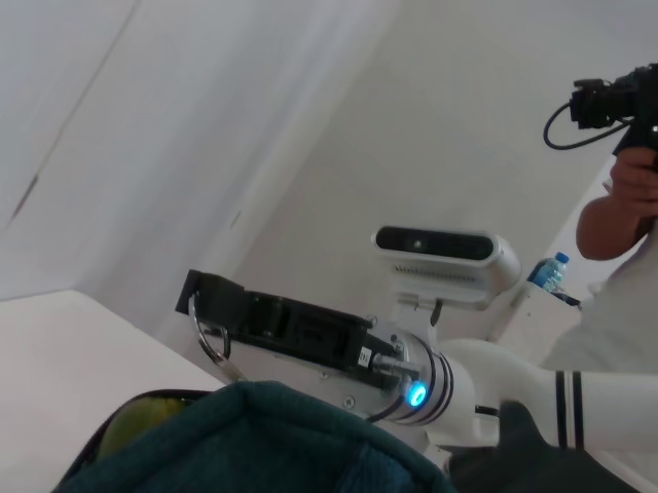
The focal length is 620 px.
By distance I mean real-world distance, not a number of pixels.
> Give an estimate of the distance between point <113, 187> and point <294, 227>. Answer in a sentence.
It's about 95 cm.
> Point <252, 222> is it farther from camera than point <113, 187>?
yes
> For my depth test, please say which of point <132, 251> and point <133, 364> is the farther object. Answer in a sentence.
Point <132, 251> is farther.
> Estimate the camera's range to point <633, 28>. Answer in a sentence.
The camera is 156 cm from point <633, 28>.
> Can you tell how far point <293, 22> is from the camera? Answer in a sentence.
Point <293, 22> sits about 91 cm away.
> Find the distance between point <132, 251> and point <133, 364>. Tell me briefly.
Roughly 22 cm.
